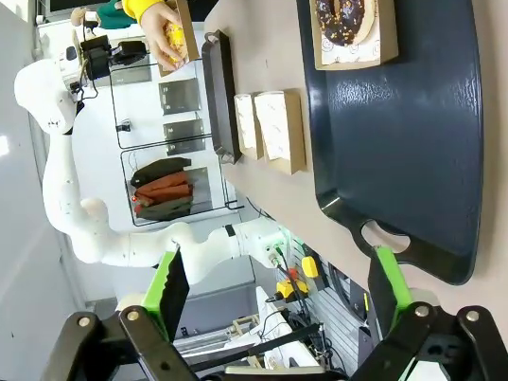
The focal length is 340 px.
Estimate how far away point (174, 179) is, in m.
4.136
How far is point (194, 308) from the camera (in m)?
4.436
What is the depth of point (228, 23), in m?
0.881
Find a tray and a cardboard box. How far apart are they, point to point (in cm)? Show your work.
Tray: pixel (397, 124), depth ≈ 35.1 cm
Cardboard box: pixel (294, 163), depth ≈ 58.9 cm
Gap in the image plane ≈ 10.4 cm
Depth gap = 58.9 - 35.1 = 23.8 cm
Straight-line distance = √(gap in the image plane² + depth gap²) = √(10.4² + 23.8²) = 26.0 cm
